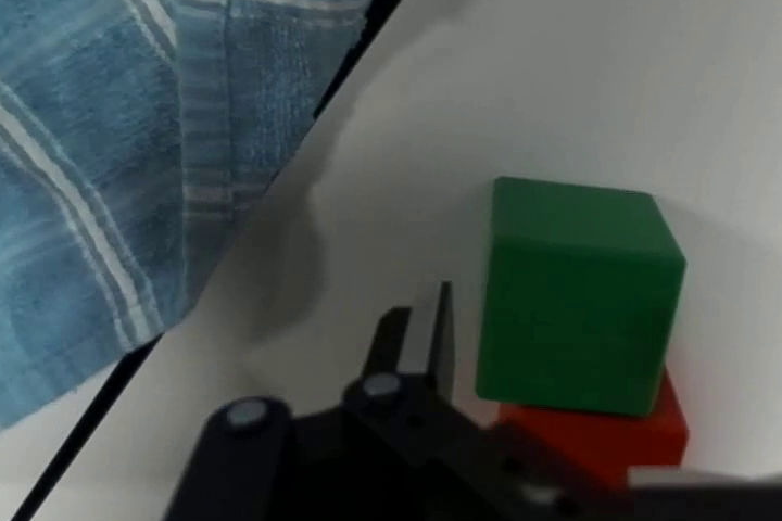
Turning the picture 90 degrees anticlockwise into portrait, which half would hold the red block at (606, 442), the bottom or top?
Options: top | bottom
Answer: top
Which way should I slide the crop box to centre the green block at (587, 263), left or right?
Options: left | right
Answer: right
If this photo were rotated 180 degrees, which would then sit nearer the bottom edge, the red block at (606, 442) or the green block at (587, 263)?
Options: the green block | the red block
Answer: the green block
